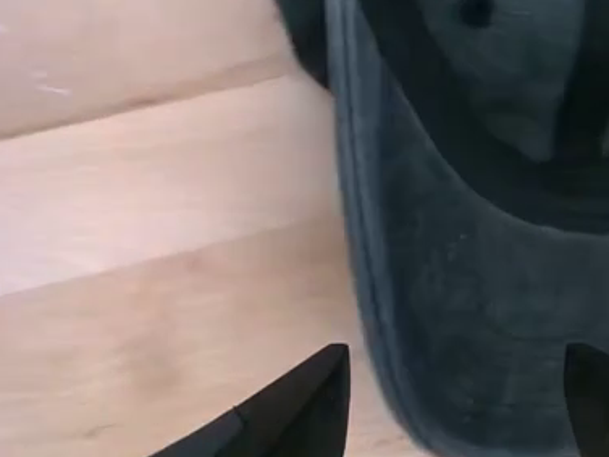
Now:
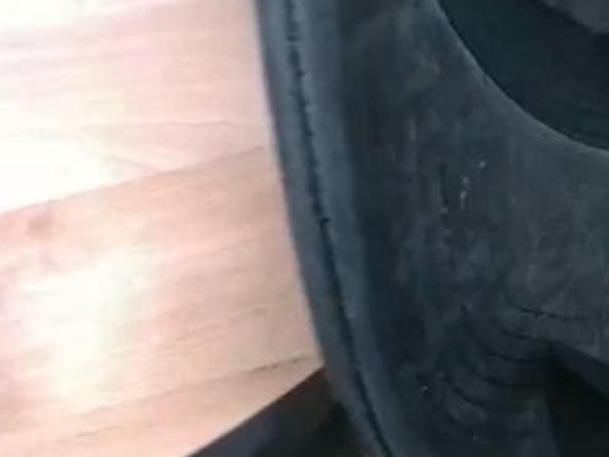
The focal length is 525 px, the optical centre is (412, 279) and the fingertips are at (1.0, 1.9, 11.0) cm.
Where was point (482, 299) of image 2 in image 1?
[467, 322]
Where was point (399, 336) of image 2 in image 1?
[414, 341]
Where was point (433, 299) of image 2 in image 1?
[434, 319]
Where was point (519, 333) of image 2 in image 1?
[493, 347]
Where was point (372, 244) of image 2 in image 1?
[396, 281]
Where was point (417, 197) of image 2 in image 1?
[423, 255]
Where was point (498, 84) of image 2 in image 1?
[474, 189]
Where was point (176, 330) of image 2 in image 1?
[277, 331]
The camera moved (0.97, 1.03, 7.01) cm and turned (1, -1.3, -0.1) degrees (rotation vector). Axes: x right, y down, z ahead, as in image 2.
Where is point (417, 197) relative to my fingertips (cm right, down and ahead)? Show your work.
In image 1: (423, 255)
Lens distortion: small
Corrected for the turn = (423, 255) rotated by (-1, 1.3, 0.1) degrees = (435, 264)
Disparity in y = 264 - 197 = 67 px
Pixels from centre = 264 - 279 = -15 px
Depth = (focal length * move down - pixels from centre * move ahead) / disparity = (525 * 1.03 - (-15) * 7.01) / 67 = (540.75 - (-105.15)) / 67 = 645.9 / 67 = 9.6 cm
Right of the camera = (x - centre x) * depth / focal length = (417 - 412) * 9.6 / 525 = 0.1 cm
Down from the camera = (y - centre y) * depth / focal length = (197 - 279) * 9.6 / 525 = -1.5 cm
From the fingertips = (right, down, depth) - fingertips = (0.1, -1.5, 9.6) - (1.0, 1.9, 11.0) = (-0.9, -3.4, -1.4) cm
If I closed now, would that point be between the fingertips? no
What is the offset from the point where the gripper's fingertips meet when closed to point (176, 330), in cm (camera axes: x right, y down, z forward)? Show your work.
In image 1: (277, 331)
Lens distortion: small
Corrected for the turn = (277, 331) rotated by (-1, 1.3, 0.1) degrees = (289, 340)
Disparity in x = 289 - 176 = 113 px
Pixels from centre = 289 - 412 = -123 px
Depth = (focal length * move right - pixels from centre * move ahead) / disparity = (525 * 0.97 - (-123) * 7.01) / 113 = (509.25 - (-862.23)) / 113 = 1371.48 / 113 = 12.1 cm
Right of the camera = (x - centre x) * depth / focal length = (176 - 412) * 12.1 / 525 = -5.4 cm
Down from the camera = (y - centre y) * depth / focal length = (330 - 279) * 12.1 / 525 = 1.2 cm
From the fingertips = (right, down, depth) - fingertips = (-5.4, 1.2, 12.1) - (1.0, 1.9, 11.0) = (-6.4, -0.7, 1.1) cm
If I closed now, would that point be between the fingertips? no
